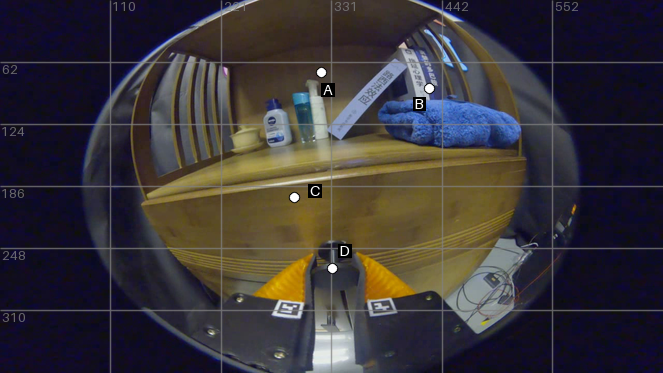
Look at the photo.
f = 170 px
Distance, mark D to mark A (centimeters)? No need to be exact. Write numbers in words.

fifty-two centimetres

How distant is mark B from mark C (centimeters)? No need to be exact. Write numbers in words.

thirty-six centimetres

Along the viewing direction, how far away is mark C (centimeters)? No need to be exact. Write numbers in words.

twelve centimetres

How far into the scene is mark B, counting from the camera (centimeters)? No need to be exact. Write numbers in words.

twenty-five centimetres

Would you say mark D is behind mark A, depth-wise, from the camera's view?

no

